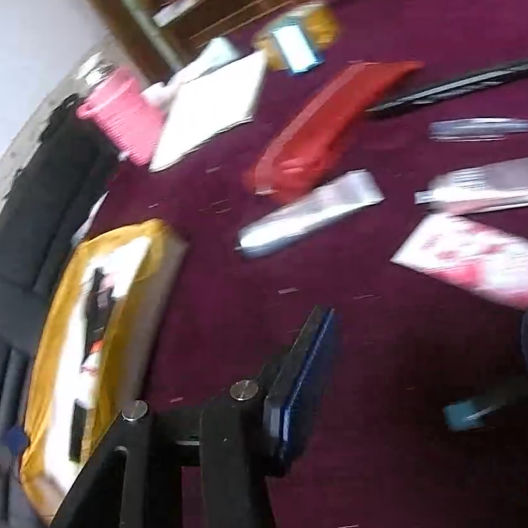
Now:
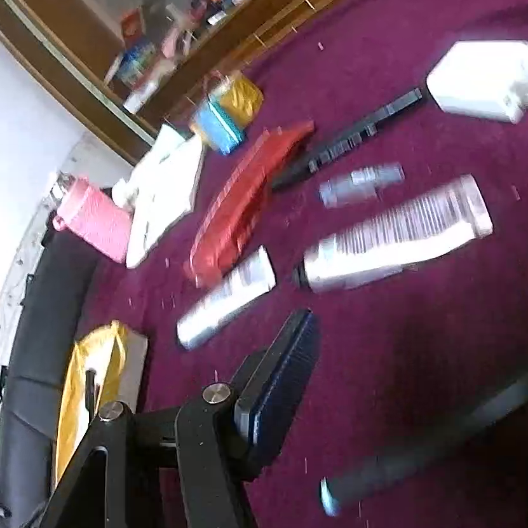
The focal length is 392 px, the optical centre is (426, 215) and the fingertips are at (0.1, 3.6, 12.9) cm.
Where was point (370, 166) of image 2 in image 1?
[487, 113]
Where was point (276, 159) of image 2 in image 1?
[377, 87]
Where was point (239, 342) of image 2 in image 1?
[321, 255]
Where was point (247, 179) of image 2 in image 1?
[341, 100]
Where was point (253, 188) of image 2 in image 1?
[351, 109]
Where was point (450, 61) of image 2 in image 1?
out of view
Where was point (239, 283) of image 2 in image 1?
[330, 197]
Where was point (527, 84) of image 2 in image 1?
out of view
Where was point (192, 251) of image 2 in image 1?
[266, 159]
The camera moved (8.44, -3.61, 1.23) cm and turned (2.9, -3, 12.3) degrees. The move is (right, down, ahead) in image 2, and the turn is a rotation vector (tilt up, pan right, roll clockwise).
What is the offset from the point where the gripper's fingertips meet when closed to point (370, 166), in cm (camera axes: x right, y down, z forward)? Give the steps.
Same point in image 1: (487, 113)
Lens distortion: small
Without the rotation = (487, 113) rotated by (-2.9, 3, -12.3) degrees = (486, 120)
Disparity in x = 486 - 370 = 116 px
Pixels from centre = 486 - 426 = 60 px
Depth = (focal length * move right - pixels from centre * move ahead) / disparity = (392 * 8.44 - 60 * 1.23) / 116 = (3308.48 - 73.8) / 116 = 3234.68 / 116 = 27.9 cm
Right of the camera = (x - centre x) * depth / focal length = (370 - 426) * 27.9 / 392 = -4.0 cm
Down from the camera = (y - centre y) * depth / focal length = (166 - 215) * 27.9 / 392 = -3.5 cm
From the fingertips = (right, down, depth) - fingertips = (-4.0, -3.5, 27.9) - (0.1, 3.6, 12.9) = (-4.1, -7.1, 15.0) cm
Is that point where the fingertips would close? no
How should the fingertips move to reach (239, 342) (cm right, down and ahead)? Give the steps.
Same point in image 1: (321, 255)
Lens distortion: too large to triangulate
Depth by eye ≈ 23.9 cm
Right of the camera ≈ -12.9 cm
Down from the camera ≈ 8.8 cm
From the fingertips = (right, down, depth) - fingertips = (-12.9, 8.8, 23.9) - (0.1, 3.6, 12.9) = (-13.0, 5.2, 11.0) cm
Is that point where the fingertips would close? no
